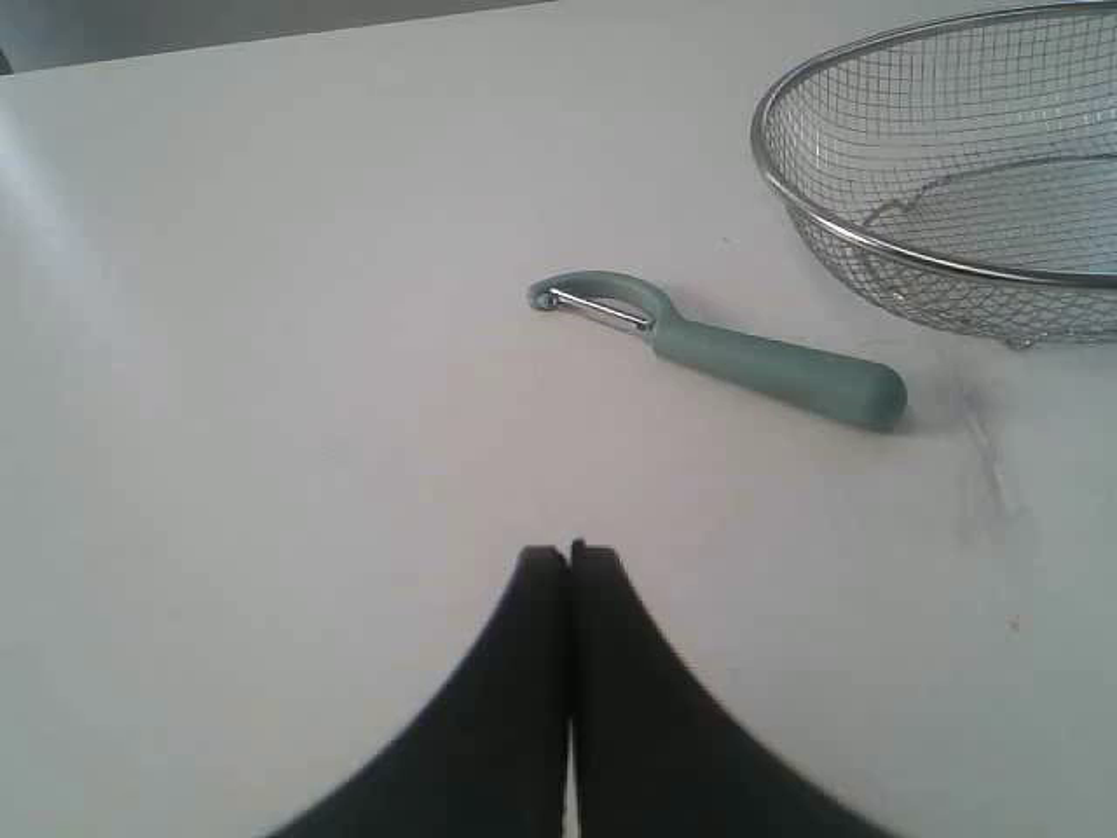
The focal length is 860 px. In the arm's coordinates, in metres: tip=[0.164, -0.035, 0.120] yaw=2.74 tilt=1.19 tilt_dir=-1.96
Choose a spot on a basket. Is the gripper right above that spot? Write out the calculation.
Basket: pixel (821, 229)
Going straight down, the gripper lands: below the picture
Offset right in the picture ≈ 0.102 m
Offset up in the picture ≈ 0.232 m
Picture right, in the arm's axes = (cos(yaw), sin(yaw)) = (cos(2.74), sin(2.74)) = (-0.920, 0.391)
Picture up, in the arm's axes = (-sin(yaw), cos(yaw)) = (-0.391, -0.920)
Move = offset right × picture right + offset up × picture up = 0.102 × (-0.920, 0.391) + 0.232 × (-0.391, -0.920) = (-0.185, -0.174) m
New position = tip + move = (0.164, -0.035) + (-0.185, -0.174) = (-0.021, -0.209) m
Distance to move = √((-0.185)² + (-0.174)²) = 0.254 m
Lined up (within 0.02 m)? 0.254 ≥ 0.02, so no
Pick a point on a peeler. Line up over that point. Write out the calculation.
Peeler: pixel (733, 350)
Going straight down, the gripper lands: below the picture
Offset right in the picture ≈ 0.061 m
Offset up in the picture ≈ 0.181 m
Picture right, in the arm's axes = (cos(yaw), sin(yaw)) = (cos(2.74), sin(2.74)) = (-0.920, 0.391)
Picture up, in the arm's axes = (-sin(yaw), cos(yaw)) = (-0.391, -0.920)
Move = offset right × picture right + offset up × picture up = 0.061 × (-0.920, 0.391) + 0.181 × (-0.391, -0.920) = (-0.127, -0.143) m
New position = tip + move = (0.164, -0.035) + (-0.127, -0.143) = (0.037, -0.178) m
Distance to move = √((-0.127)² + (-0.143)²) = 0.191 m
Lined up already (within 0.02 m)? 0.191 ≥ 0.02, so no
